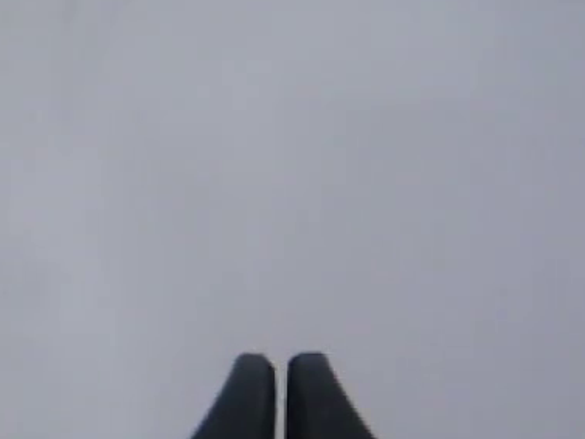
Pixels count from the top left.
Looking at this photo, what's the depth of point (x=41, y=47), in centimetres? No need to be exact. about 43 centimetres
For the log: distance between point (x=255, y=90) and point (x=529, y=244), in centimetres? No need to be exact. about 16 centimetres
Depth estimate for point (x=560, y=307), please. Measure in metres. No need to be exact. about 0.37 metres
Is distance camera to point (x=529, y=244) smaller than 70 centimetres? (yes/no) yes
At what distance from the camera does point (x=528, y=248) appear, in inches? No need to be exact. about 15 inches
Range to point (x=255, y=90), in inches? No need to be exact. about 16 inches
